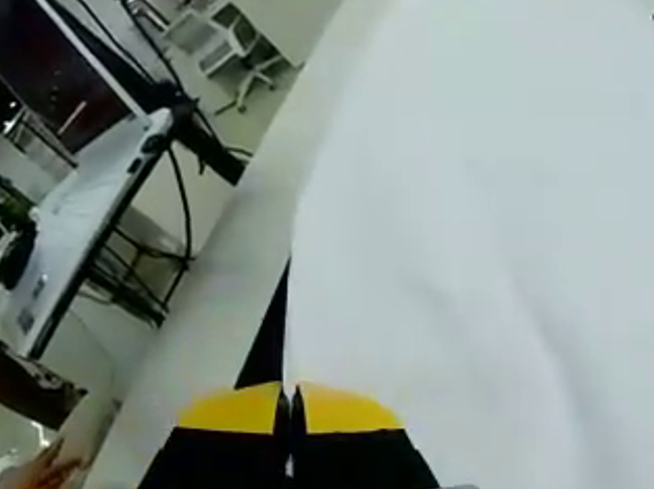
### Identify whichever of pixel [13, 367] and pixel [432, 94] lies farther from the camera.
pixel [13, 367]

### How much distance lies between pixel [432, 94] and pixel [253, 30], point to point in m? A rough figure will do.
3.0

### Pixel [321, 17] is how far from the camera in m? A rough figure will do.
2.4

### Give the depth of pixel [300, 44] relative to the camera. Use m. A rough figure will do.
2.6

### Find the distance between pixel [253, 30] and the camera. Use m. A rough figure will do.
2.9

